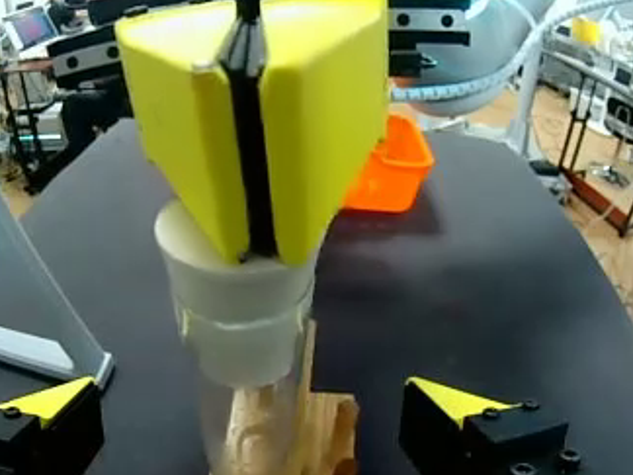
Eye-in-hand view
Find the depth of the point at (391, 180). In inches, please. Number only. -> 16.7
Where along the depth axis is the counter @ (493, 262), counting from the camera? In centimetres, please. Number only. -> 39.8
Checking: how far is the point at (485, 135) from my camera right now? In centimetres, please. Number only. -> 235.1
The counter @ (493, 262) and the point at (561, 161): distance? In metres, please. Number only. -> 2.369
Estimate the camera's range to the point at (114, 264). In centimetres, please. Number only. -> 35.6
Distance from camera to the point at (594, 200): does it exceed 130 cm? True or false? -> True.
